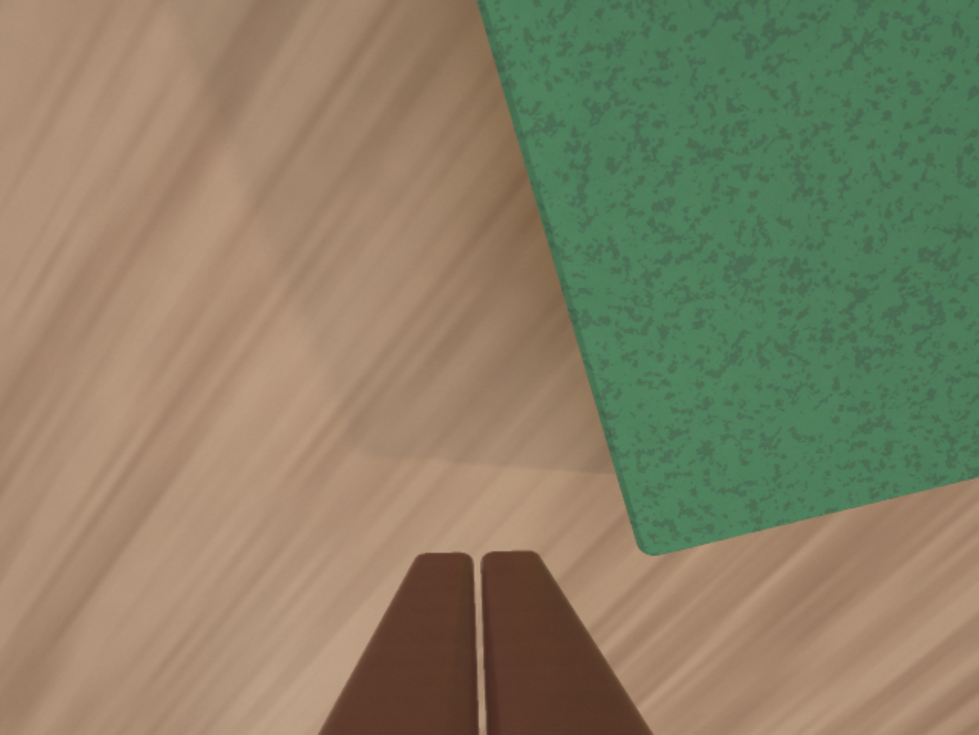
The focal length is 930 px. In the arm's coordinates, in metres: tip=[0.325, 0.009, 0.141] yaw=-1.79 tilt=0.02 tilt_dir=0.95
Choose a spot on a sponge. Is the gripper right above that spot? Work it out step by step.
Sponge: pixel (785, 245)
Going straight down, the gripper lands at: (477, 385)
Gap right in the picture ~ 0.042 m
Gap up in the picture ~ 0.033 m
Picture right, in the arm's axes = (cos(yaw), sin(yaw)) = (cos(-1.79), sin(-1.79)) = (-0.217, -0.976)
Picture up, in the arm's axes = (-sin(yaw), cos(yaw)) = (0.976, -0.217)
Move = gap right * picture right + gap up * picture up = 0.042 * (-0.217, -0.976) + 0.033 * (0.976, -0.217) = (0.023, -0.048) m
Goal = tip + move = (0.325, 0.009) + (0.023, -0.048) = (0.348, -0.039) m
Distance to move = sqrt(0.023**2 + (-0.048)**2) = 0.053 m
Lined up (within 0.02 m)? 0.053 >= 0.02, so no
